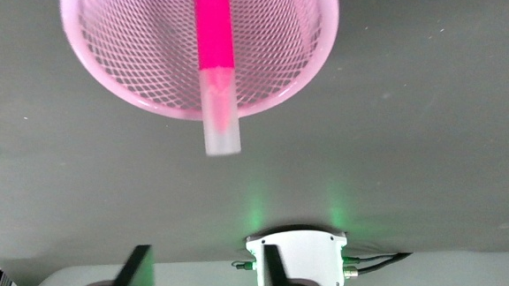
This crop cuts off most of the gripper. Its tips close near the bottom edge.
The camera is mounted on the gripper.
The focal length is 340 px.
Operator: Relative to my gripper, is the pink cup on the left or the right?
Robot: Left.
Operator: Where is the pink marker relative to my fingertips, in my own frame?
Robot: Right by 0.3 cm; up by 11.0 cm; back by 2.4 cm.
